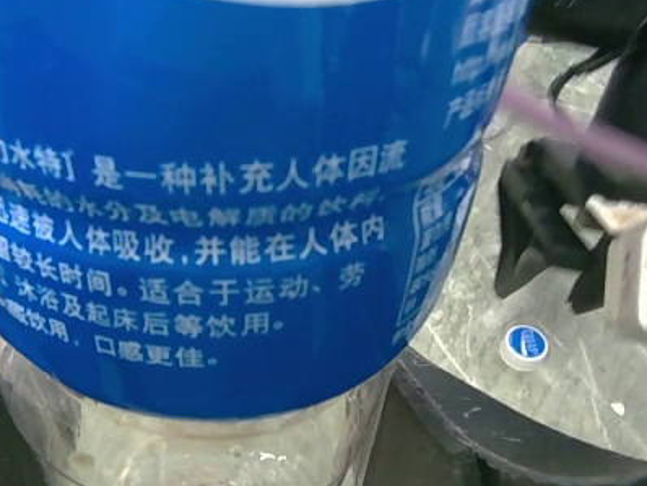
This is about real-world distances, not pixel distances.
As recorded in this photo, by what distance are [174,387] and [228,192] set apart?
0.021m

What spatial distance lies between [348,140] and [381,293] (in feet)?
0.058

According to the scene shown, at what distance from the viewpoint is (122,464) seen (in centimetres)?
8.3

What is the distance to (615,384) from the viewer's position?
46.9 centimetres

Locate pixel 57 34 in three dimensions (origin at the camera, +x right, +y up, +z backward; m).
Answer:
(-0.018, 0.014, -0.042)

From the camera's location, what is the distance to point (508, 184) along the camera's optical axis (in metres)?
0.370

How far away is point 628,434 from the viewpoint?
17.51 inches

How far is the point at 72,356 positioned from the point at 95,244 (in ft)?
0.046

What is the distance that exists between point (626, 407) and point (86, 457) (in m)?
0.450

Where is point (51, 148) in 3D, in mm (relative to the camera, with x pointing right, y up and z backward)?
(-21, 7, -47)

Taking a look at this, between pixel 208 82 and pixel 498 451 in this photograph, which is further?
pixel 498 451

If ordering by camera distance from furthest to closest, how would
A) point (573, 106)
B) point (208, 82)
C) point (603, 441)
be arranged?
point (573, 106) → point (603, 441) → point (208, 82)

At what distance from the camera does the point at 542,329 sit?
49.6 centimetres

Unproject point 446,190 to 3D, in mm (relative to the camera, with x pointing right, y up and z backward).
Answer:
(12, 5, -64)

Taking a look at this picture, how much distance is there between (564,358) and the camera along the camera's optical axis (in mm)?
480

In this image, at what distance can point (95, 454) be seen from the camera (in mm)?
83

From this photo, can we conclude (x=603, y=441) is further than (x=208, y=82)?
Yes

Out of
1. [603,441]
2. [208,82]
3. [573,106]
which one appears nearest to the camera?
[208,82]

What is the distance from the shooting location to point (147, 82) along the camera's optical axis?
4.4 centimetres

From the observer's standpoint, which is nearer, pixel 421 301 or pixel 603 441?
pixel 421 301

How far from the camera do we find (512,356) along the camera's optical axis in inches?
18.48
